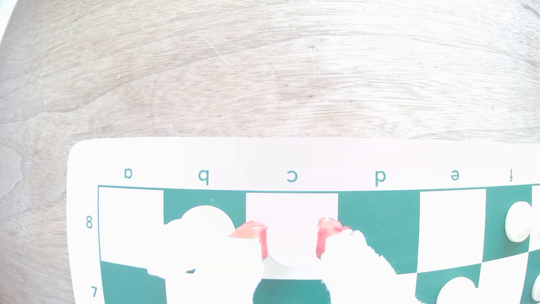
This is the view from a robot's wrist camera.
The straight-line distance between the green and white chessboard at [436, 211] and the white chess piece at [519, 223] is 5 cm.
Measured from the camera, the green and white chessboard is 14 cm away.
